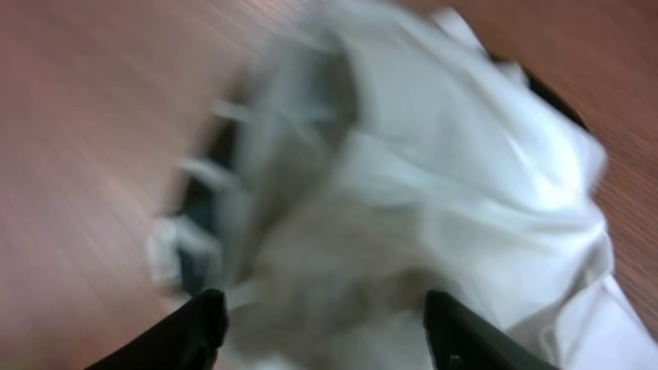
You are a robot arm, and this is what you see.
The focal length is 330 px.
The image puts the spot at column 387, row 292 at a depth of 14.0 centimeters.
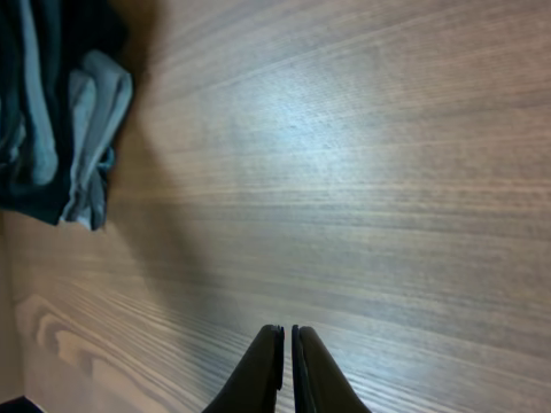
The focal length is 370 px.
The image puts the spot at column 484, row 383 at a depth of 21.4 centimeters.
